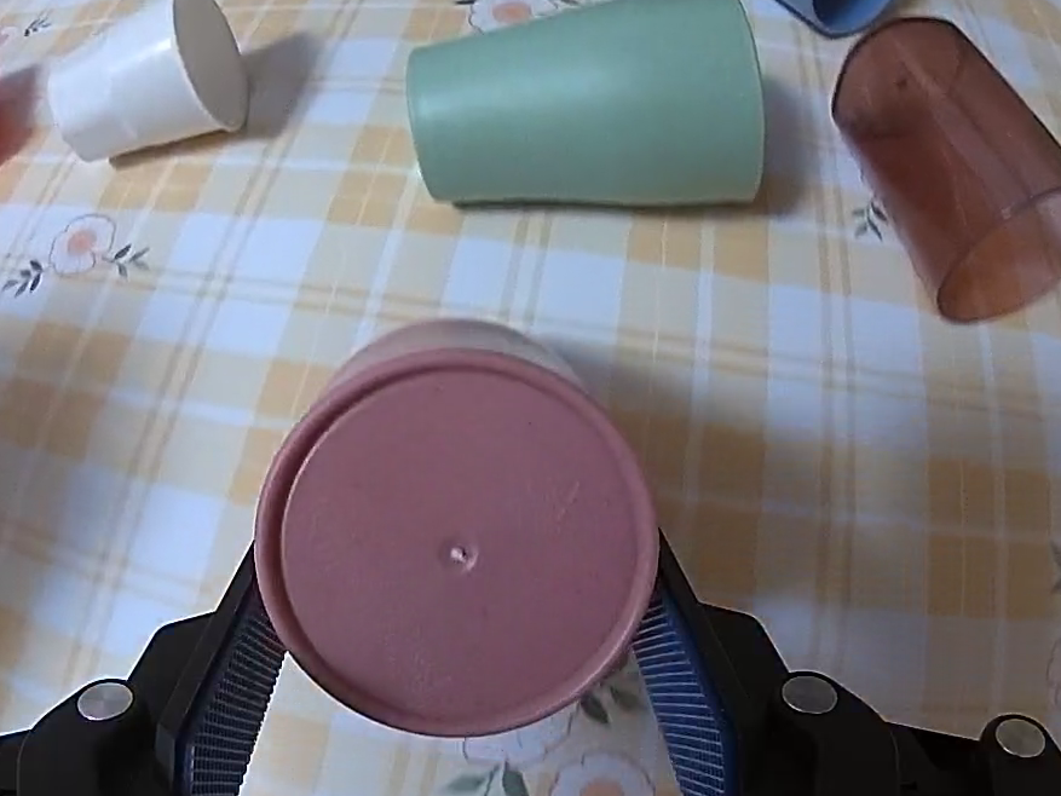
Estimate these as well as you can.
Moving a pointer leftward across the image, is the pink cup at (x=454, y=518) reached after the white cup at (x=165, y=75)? No
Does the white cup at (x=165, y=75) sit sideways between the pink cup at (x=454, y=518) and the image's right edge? No
